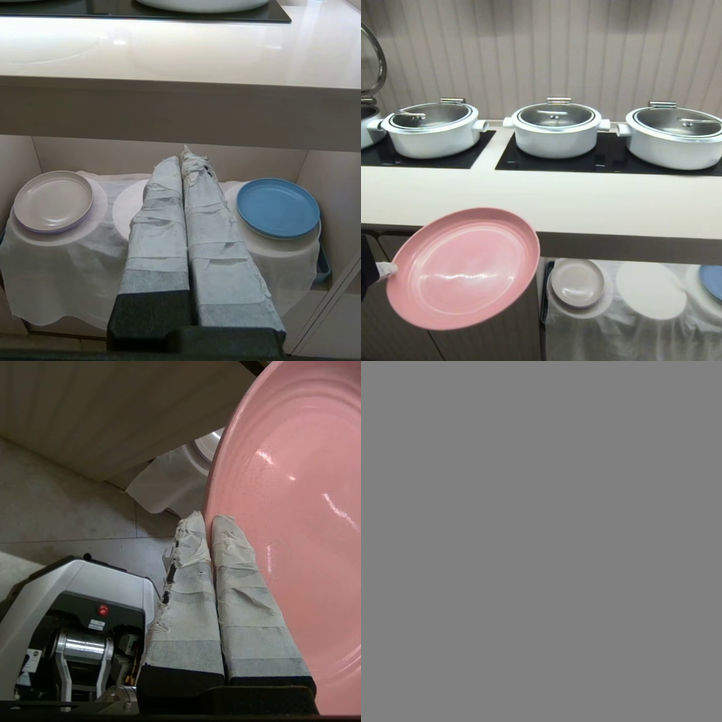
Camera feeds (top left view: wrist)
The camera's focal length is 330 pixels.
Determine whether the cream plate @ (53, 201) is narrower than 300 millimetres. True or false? True
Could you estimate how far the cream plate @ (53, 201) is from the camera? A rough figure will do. I'd say 814 millimetres.
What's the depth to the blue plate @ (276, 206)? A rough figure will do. 801 millimetres.
